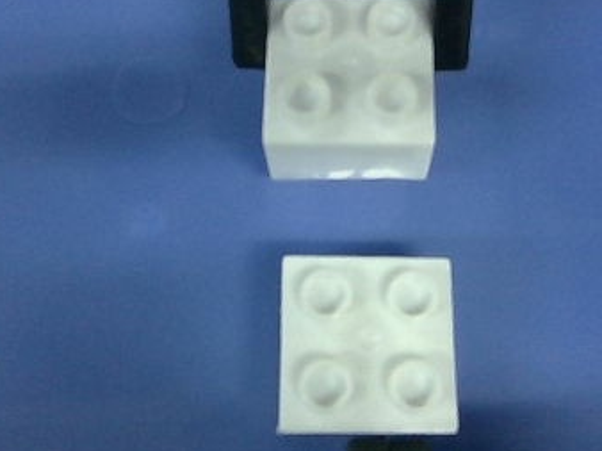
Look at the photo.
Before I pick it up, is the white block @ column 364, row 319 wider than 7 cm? Nope
